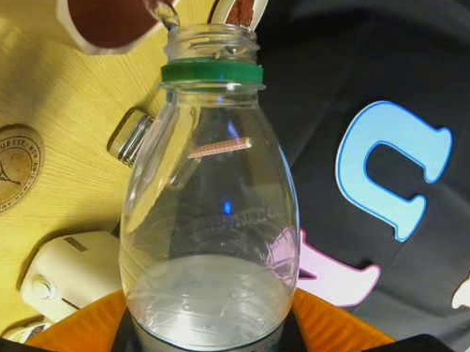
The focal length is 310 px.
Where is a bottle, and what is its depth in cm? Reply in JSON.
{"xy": [210, 214], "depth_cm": 8.5}
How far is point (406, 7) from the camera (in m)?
0.704
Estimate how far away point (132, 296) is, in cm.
9.5
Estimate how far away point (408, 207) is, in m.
0.640
